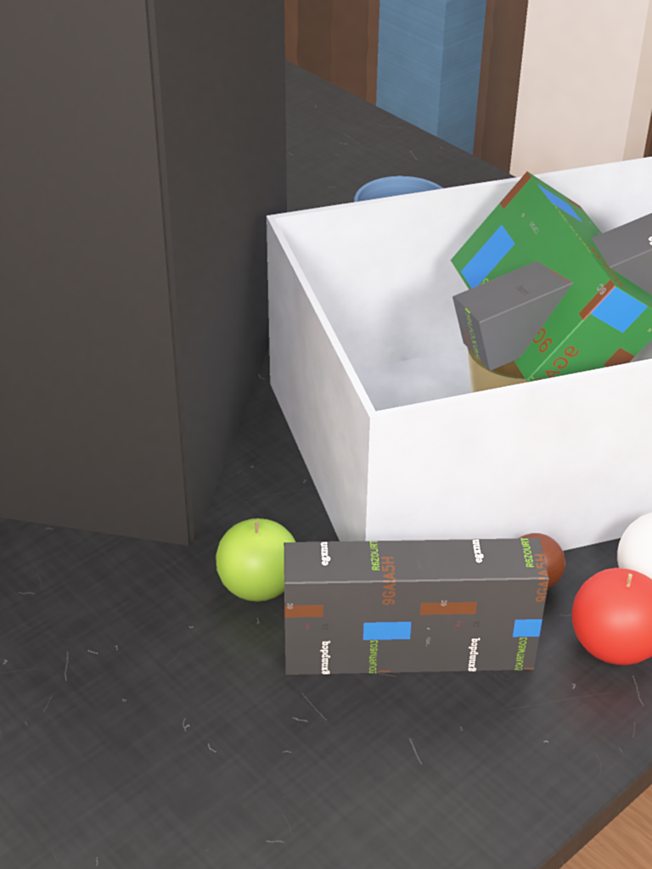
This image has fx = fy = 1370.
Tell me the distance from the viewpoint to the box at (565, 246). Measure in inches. The camera is 40.2 in from the box at (565, 246).
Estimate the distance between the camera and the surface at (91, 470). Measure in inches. Its depth is about 39.8 in.
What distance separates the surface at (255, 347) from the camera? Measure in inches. Maybe 46.3 in.
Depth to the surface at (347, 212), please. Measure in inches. It's about 43.3 in away.
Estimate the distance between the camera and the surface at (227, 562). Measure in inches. That's 38.3 in.
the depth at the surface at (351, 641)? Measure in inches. Around 36.6 in.
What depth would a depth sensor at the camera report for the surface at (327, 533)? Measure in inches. Maybe 41.5 in.
